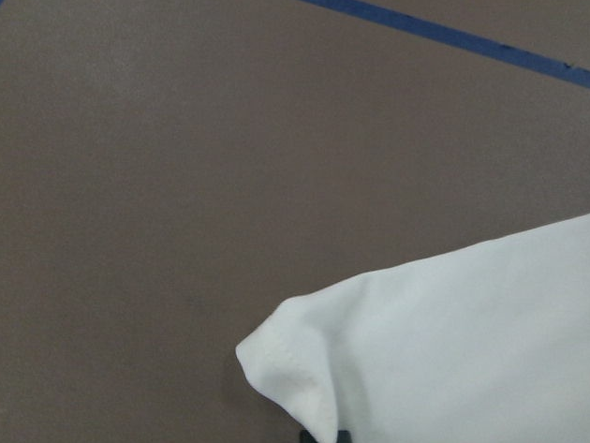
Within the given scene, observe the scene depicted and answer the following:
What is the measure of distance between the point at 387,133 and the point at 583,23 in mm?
116

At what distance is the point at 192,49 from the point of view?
0.20m

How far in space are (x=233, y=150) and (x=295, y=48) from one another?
59mm

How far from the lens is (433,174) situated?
0.607 feet

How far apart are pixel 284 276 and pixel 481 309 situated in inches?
3.04

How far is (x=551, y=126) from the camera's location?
0.633 ft

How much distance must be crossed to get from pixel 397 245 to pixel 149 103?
123 millimetres

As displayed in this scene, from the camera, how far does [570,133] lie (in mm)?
192

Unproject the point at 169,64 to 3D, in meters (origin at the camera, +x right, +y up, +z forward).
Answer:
(-0.057, 0.072, 0.199)

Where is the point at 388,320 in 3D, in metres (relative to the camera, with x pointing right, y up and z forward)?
(0.035, -0.038, 0.165)

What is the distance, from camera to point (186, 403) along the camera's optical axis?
15.6 cm

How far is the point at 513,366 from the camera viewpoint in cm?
16.1

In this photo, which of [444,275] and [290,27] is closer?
[444,275]

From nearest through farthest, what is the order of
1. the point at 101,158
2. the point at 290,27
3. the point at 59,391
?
the point at 59,391 → the point at 101,158 → the point at 290,27

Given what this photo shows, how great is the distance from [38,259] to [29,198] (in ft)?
0.09

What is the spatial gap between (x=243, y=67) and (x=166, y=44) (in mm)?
38

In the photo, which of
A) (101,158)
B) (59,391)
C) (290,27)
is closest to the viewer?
(59,391)

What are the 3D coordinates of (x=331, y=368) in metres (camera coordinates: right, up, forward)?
(0.013, -0.053, 0.157)

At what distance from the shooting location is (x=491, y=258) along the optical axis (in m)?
0.17

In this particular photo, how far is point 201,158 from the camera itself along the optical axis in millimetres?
185

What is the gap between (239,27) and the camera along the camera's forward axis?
0.20 m

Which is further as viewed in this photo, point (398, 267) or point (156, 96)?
point (156, 96)

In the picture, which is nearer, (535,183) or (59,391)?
(59,391)
